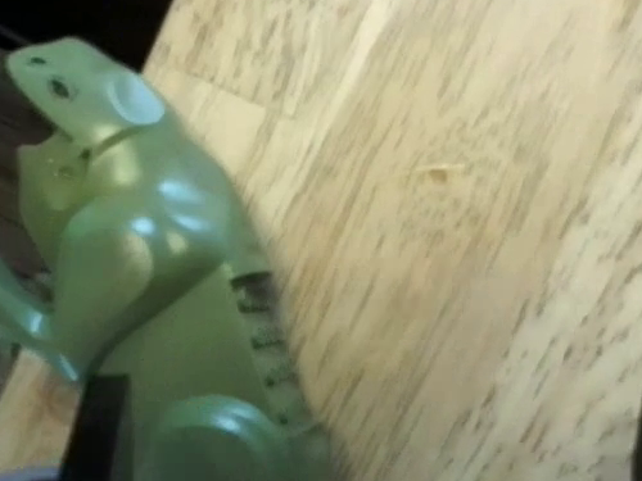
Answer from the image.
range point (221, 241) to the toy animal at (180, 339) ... 2.1 centimeters
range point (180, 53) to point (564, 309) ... 10.7 centimeters
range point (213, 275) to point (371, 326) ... 4.5 centimeters
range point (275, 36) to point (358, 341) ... 7.3 centimeters
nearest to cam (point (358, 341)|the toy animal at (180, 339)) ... the toy animal at (180, 339)
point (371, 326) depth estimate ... 21.4 centimeters
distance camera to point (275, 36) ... 22.2 centimeters
